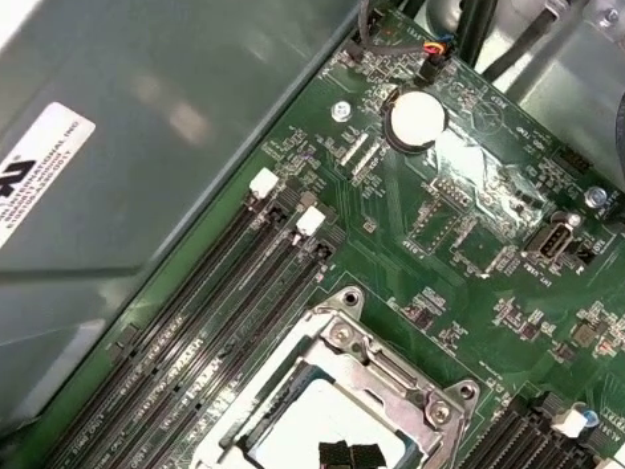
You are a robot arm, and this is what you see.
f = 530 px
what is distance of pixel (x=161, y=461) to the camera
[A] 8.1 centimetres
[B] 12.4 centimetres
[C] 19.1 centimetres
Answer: [C]
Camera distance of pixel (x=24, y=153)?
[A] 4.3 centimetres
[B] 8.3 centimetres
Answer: [B]
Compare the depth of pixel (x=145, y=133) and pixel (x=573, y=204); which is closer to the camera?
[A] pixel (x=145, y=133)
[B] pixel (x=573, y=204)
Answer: [A]
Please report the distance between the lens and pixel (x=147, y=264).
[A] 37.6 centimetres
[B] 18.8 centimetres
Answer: [B]
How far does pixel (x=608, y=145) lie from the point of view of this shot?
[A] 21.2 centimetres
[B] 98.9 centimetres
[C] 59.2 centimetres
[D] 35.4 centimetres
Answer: [A]
